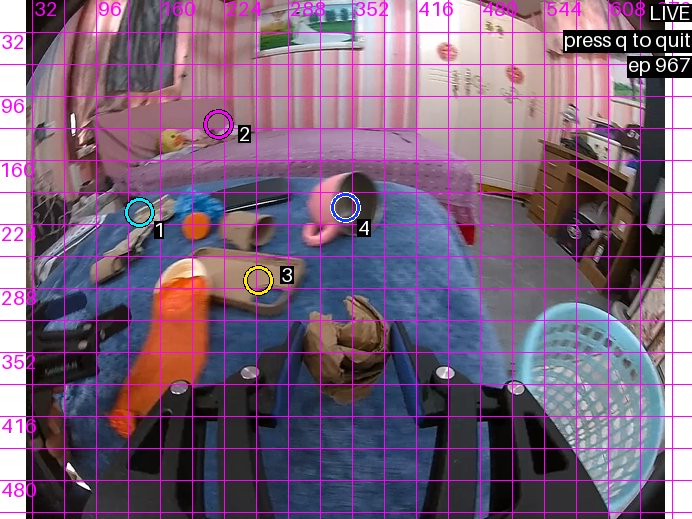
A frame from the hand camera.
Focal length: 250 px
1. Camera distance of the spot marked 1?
around 0.365 metres
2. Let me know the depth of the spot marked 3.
around 0.230 metres
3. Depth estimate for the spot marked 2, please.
around 2.254 metres
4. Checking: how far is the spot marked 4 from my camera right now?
around 0.324 metres
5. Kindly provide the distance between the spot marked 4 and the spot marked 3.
around 0.156 metres
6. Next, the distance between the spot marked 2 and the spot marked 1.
around 2.635 metres
